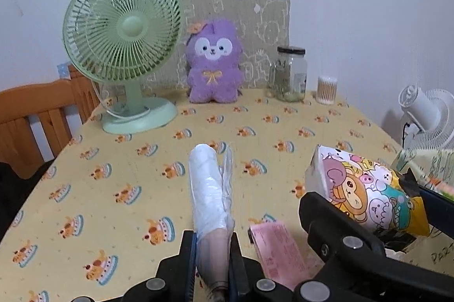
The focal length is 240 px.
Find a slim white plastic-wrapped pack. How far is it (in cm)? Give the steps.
Pixel: (209, 180)
Opposite edges: (194, 228), (234, 225)
Apparent size = √((234 − 194)² + (228 − 225)²) = 40 px
Physical size ≈ 2.0 cm
Depth = focal length × physical size ÷ apparent size = 240 × 2.0 ÷ 40 = 12.0 cm
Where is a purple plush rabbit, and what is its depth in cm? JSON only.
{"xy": [214, 49], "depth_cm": 52.1}
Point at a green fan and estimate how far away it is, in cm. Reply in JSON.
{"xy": [122, 20], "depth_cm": 30.5}
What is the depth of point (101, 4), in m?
0.282
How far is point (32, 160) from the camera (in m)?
0.733
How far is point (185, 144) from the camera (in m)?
0.414
